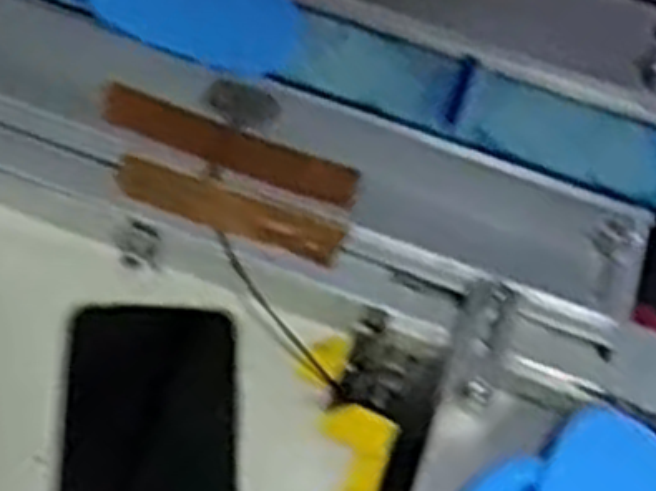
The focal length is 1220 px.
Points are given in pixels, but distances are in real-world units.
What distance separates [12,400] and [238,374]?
101mm

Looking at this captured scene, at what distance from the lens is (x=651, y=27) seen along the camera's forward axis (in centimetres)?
65.2

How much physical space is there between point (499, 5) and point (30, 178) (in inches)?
10.30

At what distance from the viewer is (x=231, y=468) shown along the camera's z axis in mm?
523

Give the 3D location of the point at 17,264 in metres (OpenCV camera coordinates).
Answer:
(-0.143, 0.009, 0.549)

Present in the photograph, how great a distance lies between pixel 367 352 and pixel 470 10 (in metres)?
0.20

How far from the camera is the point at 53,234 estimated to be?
0.56m

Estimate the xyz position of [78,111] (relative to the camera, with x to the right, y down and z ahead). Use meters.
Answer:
(-0.118, -0.063, 0.567)

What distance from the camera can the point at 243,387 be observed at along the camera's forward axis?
541 mm

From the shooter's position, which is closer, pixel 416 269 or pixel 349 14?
pixel 416 269

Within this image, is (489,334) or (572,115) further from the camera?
(572,115)

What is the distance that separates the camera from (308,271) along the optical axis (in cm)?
56.3

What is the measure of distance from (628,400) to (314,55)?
0.22m

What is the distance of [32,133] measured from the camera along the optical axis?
565 mm

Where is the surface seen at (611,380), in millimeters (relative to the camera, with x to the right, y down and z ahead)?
(124, 60, 558)

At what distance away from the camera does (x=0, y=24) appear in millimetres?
582

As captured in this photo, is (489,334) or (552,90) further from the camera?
(552,90)

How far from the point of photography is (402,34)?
2.066ft

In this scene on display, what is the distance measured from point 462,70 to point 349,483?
219 mm

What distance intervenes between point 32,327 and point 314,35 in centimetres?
20.6

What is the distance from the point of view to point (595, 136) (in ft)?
2.02
